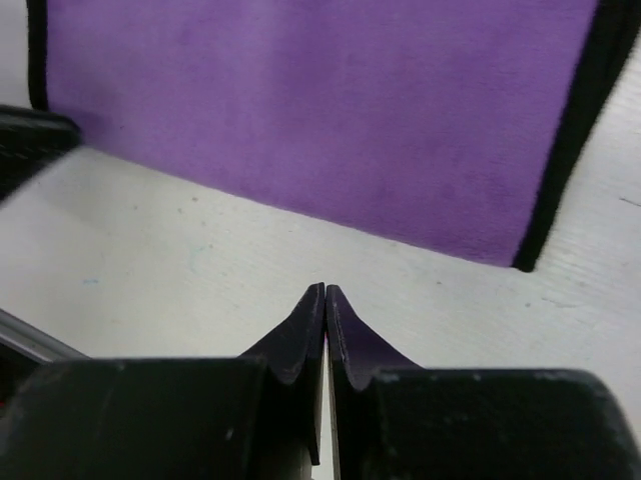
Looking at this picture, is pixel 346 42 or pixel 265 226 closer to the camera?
pixel 346 42

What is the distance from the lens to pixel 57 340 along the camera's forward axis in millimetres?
350

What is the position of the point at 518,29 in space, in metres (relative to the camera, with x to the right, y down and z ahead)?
(0.080, -0.092, 0.165)

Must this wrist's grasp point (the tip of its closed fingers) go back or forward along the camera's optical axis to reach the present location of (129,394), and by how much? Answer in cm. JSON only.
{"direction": "back", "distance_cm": 11.7}

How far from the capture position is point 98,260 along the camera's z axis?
295mm

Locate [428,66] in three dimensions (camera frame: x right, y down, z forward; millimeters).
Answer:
(46, -83, 180)

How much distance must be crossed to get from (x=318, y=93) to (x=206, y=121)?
70 mm

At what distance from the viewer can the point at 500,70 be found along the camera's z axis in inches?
6.77

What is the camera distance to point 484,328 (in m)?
0.217

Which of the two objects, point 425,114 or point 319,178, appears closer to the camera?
point 425,114

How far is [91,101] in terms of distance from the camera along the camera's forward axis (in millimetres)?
246

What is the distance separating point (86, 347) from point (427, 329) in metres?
0.293

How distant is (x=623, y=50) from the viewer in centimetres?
15.5

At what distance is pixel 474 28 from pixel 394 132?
0.182 feet

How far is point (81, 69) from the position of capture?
239 mm

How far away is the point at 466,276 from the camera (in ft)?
0.689

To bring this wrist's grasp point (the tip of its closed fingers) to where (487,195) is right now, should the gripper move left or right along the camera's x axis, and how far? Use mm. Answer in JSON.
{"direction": "right", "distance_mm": 79}

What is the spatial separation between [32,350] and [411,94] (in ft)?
1.307

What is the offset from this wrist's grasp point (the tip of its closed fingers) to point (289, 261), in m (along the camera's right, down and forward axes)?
(-0.022, -0.009, 0.092)

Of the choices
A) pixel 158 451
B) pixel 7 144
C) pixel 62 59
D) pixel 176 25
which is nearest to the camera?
pixel 158 451

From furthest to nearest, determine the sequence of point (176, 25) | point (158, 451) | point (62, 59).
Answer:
point (62, 59), point (176, 25), point (158, 451)

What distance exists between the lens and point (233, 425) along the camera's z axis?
3.1 centimetres

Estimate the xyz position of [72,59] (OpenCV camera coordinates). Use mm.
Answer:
(-157, -115, 239)

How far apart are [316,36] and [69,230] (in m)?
0.233

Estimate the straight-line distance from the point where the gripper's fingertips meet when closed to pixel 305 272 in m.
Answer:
0.092

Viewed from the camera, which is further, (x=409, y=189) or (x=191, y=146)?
(x=191, y=146)

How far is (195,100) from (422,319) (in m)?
0.180
